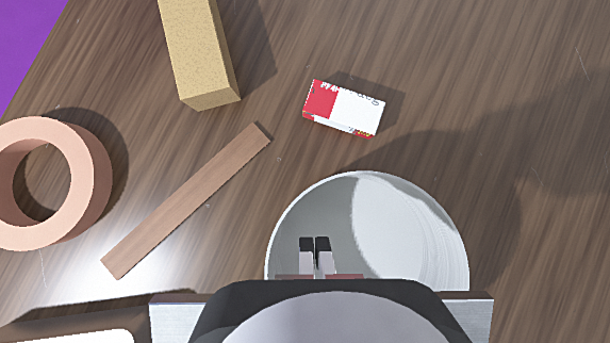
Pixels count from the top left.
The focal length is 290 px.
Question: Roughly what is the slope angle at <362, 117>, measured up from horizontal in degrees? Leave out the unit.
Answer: 0

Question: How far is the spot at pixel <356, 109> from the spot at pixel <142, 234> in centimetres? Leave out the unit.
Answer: 22.4

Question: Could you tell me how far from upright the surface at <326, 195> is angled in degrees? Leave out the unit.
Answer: 90

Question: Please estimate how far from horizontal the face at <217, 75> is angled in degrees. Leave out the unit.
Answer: 0

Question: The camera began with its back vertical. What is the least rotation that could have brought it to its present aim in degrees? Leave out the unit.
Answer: 88

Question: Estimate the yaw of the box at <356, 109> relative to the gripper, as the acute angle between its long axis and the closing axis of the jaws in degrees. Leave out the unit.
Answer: 20

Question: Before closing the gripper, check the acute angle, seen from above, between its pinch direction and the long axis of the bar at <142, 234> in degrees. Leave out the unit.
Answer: 43

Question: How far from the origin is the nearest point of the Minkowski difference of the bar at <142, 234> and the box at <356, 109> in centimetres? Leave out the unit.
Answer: 3.9

